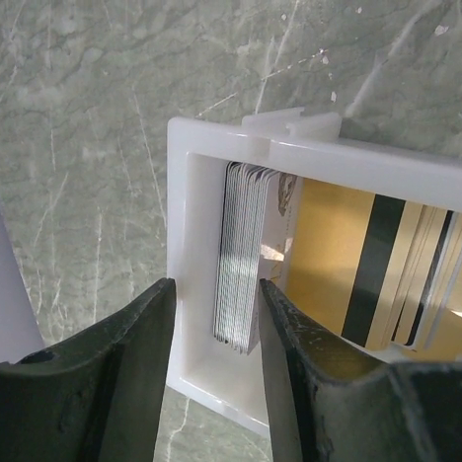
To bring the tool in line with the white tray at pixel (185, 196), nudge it left.
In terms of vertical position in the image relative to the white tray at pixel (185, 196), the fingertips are further down.
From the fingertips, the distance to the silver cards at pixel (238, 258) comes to 16 millimeters.
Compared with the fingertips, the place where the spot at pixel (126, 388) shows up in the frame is lower.
